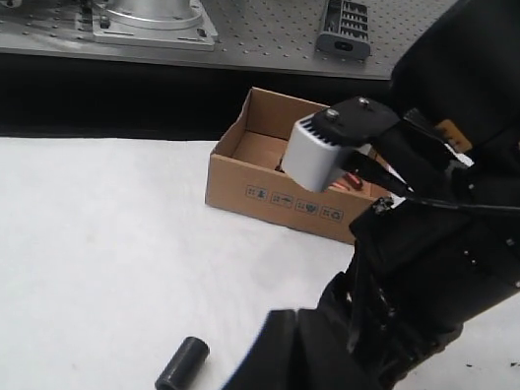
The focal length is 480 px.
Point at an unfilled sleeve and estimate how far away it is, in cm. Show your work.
Location: (180, 366)
Endpoints: (170, 360), (196, 377)
Size in the image = √((196 - 170)² + (377 - 360)²) = 31 px
Actual size ≈ 1.8 cm
Distance from the camera = focal length × actual size / size in the image = 480 × 1.8 / 31 = 27.9 cm
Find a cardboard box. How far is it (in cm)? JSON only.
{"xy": [271, 198], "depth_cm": 39.7}
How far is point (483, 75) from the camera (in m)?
0.178
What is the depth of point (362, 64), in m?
0.599
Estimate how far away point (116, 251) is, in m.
0.353
